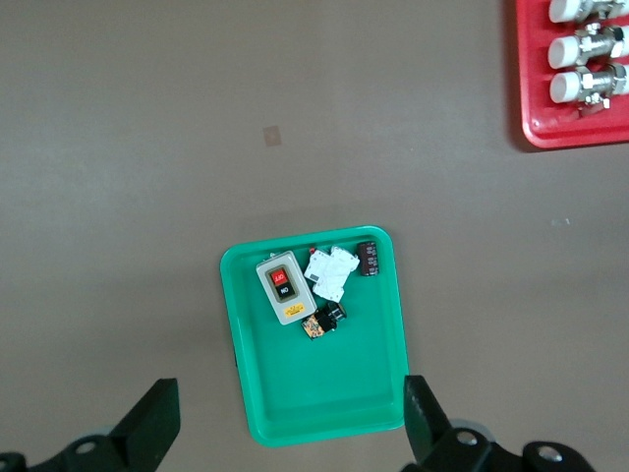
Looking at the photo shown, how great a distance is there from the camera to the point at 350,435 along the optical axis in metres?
0.61

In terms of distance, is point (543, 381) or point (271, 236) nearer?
point (271, 236)

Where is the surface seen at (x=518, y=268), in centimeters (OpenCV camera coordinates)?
(32.4, 4.6, 61.2)

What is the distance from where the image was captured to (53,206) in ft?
1.92

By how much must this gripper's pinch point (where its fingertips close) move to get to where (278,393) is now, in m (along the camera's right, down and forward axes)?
(-0.054, 0.191, 0.461)

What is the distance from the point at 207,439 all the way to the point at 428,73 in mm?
686

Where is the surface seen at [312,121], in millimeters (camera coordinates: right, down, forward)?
(-9, -180, 578)

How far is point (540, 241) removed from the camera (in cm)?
60.8

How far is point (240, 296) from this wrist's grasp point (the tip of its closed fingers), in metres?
0.44

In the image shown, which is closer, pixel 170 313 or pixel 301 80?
pixel 301 80

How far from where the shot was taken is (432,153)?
58.8 centimetres

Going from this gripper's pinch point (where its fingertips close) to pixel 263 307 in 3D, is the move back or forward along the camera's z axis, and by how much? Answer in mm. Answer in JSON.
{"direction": "forward", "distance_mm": 442}

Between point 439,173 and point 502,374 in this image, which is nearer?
point 439,173

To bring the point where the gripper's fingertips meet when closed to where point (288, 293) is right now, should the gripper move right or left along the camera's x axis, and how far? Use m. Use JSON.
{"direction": "left", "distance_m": 0.032}

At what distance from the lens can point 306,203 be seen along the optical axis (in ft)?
1.94

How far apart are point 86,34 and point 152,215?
28.0cm

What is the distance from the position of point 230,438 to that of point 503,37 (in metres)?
0.77

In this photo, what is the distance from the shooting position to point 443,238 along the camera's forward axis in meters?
0.60

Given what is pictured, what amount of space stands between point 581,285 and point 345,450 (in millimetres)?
478

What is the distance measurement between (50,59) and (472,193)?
2.191 feet

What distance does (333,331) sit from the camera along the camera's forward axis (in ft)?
2.02

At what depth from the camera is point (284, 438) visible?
607mm

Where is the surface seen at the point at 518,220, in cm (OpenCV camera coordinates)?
(32.0, -3.1, 60.3)

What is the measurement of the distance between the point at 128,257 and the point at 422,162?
482mm

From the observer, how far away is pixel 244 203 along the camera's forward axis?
1.935ft
